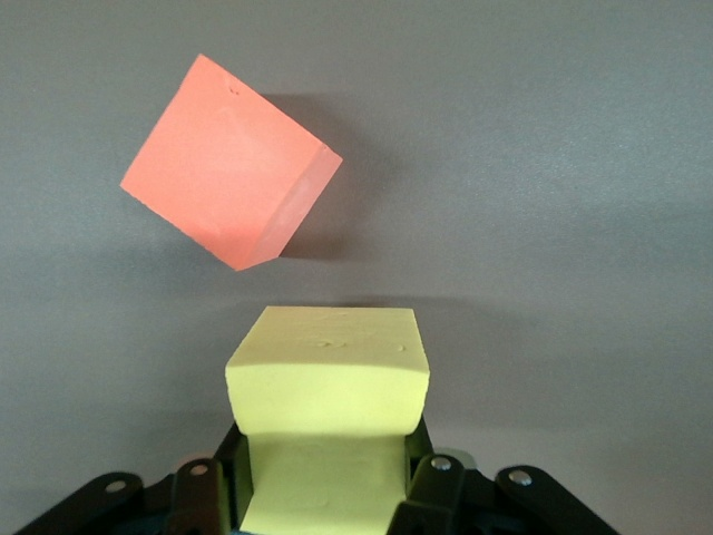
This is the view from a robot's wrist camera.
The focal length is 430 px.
<question>Find which of the orange cube at 228,162 and the yellow block at 329,385 lies farther from the camera.
A) the orange cube B) the yellow block</question>
<answer>A</answer>
<question>how far away is pixel 163,50 from the camera in this shot
A) 7.5 centimeters B) 13.0 centimeters C) 22.3 centimeters</question>
<answer>C</answer>
<question>Is pixel 290,54 less than 30 centimeters away from where the picture was taken?
A) Yes B) No</question>
<answer>A</answer>
<question>Depth check: which is nearer the camera, pixel 183,105 or pixel 675,458?
A) pixel 675,458 B) pixel 183,105</question>
<answer>B</answer>
<question>How far away does pixel 155,158 sit from the point where this was shot?
A) 37.7 centimeters B) 25.3 centimeters C) 16.9 centimeters</question>
<answer>C</answer>
<question>Work out how far pixel 129,226 is from the camera's viewpoint.
A) 23.6 centimeters B) 9.2 centimeters C) 14.7 centimeters</question>
<answer>A</answer>
<question>Please tell me the depth of pixel 632,299 as seen from the camera.
A) 21.5 centimeters B) 37.5 centimeters C) 65.5 centimeters D) 114.3 centimeters</question>
<answer>A</answer>
